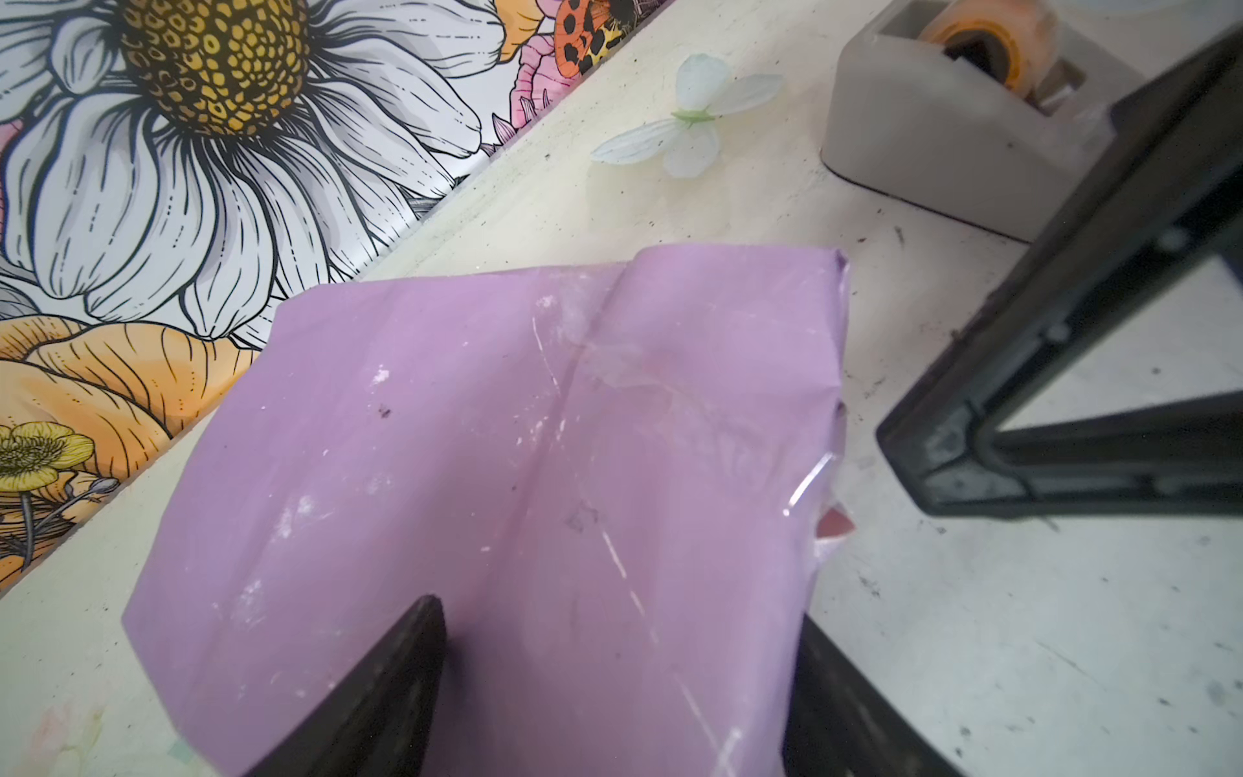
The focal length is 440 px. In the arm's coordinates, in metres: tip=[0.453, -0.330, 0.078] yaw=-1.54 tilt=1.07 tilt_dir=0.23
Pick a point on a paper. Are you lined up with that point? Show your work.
Paper: at (471, 438)
Where the gripper would land if lowered straight down: (602, 626)
Error right in the image ≈ -0.033 m
Error up in the image ≈ 0.042 m
Image right, in the arm's axes = (cos(yaw), sin(yaw)) = (cos(-1.54), sin(-1.54)) = (0.031, -1.000)
Image up, in the arm's axes = (-sin(yaw), cos(yaw)) = (1.000, 0.031)
Move = error right · image right + error up · image up = -0.033 · (0.031, -1.000) + 0.042 · (1.000, 0.031) = (0.041, 0.034) m
Goal = tip + move = (0.453, -0.330) + (0.041, 0.034) = (0.494, -0.296) m
Distance to move = √(0.041² + 0.034²) = 0.053 m
Lined up (within 0.02 m)? 0.053 ≥ 0.02, so no
